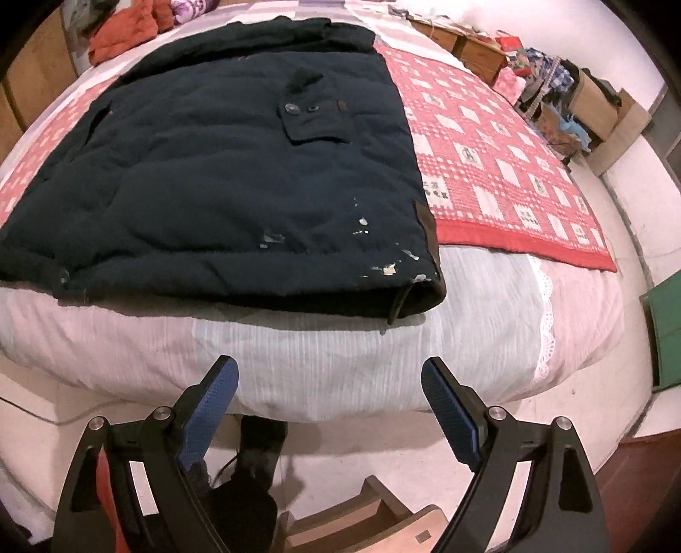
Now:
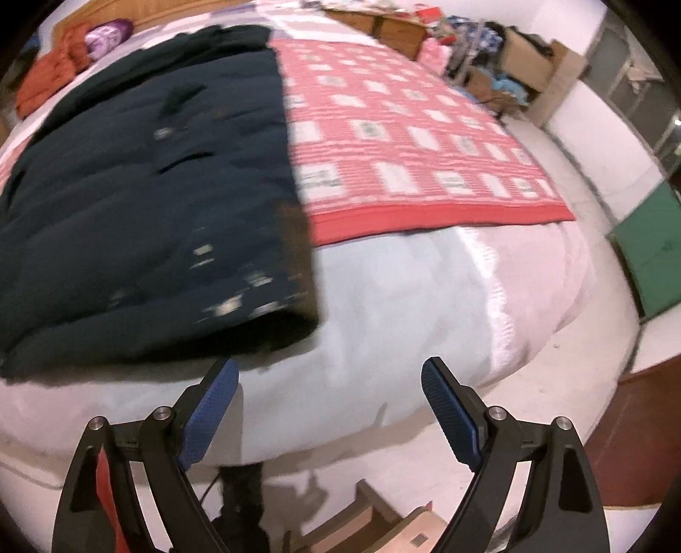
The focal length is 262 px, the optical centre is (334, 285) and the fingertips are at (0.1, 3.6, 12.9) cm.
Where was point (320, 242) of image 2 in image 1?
[438, 241]
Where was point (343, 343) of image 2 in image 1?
[442, 325]
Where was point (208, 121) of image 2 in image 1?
[335, 110]
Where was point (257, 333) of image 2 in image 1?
[392, 299]
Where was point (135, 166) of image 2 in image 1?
[261, 130]
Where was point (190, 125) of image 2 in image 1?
[317, 109]
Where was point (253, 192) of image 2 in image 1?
[394, 186]
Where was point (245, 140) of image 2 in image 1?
[375, 138]
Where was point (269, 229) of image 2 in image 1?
[413, 220]
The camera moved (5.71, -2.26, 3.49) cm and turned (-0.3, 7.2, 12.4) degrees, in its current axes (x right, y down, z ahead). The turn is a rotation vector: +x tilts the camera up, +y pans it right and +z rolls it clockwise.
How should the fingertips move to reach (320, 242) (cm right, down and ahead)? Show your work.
Same point in image 1: (438, 241)
Lens distortion: too large to triangulate
Depth by eye ≈ 18.2 cm
Right of the camera = (x − centre x) × depth / focal length = (320 − 334) × 18.2 / 262 = -1.0 cm
Down from the camera = (y − centre y) × depth / focal length = (242 − 285) × 18.2 / 262 = -3.0 cm
Offset = (right, down, depth) − fingertips = (-1.0, -3.0, 18.2) − (0.1, 3.6, 12.9) = (-1.1, -6.6, 5.3) cm
Would the fingertips close on that exact spot? no
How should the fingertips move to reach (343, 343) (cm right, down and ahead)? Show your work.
Same point in image 1: (442, 325)
Lens distortion: too large to triangulate
Depth by eye ≈ 15.8 cm
Right of the camera = (x − centre x) × depth / focal length = (343 − 334) × 15.8 / 262 = 0.5 cm
Down from the camera = (y − centre y) × depth / focal length = (343 − 285) × 15.8 / 262 = 3.5 cm
Offset = (right, down, depth) − fingertips = (0.5, 3.5, 15.8) − (0.1, 3.6, 12.9) = (0.4, -0.1, 2.9) cm
Would the fingertips close on that exact spot? no
